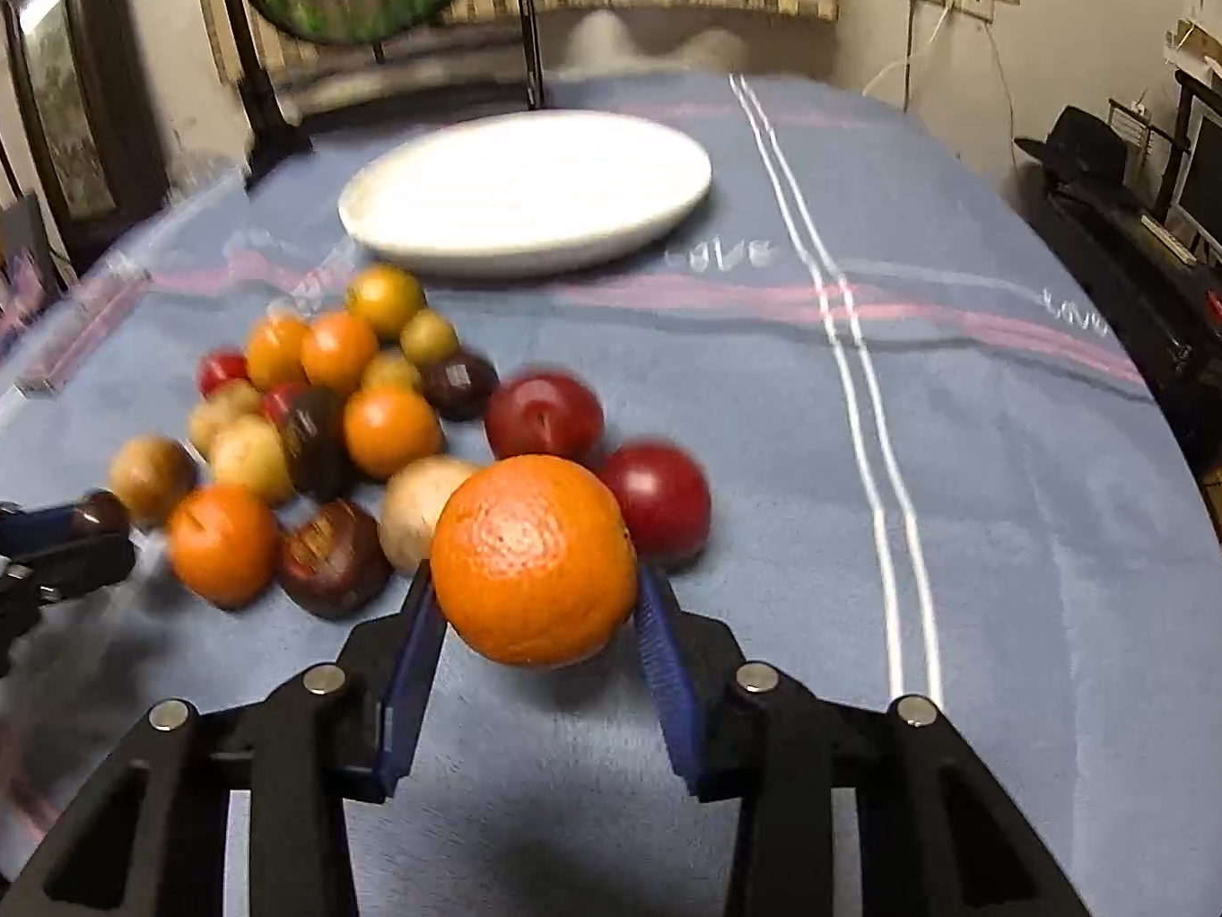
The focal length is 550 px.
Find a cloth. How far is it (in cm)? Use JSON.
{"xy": [999, 566], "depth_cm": 14.2}
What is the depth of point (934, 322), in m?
0.222
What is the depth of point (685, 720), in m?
0.070
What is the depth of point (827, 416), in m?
0.205
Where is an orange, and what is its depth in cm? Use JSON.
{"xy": [535, 556], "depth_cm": 9.7}
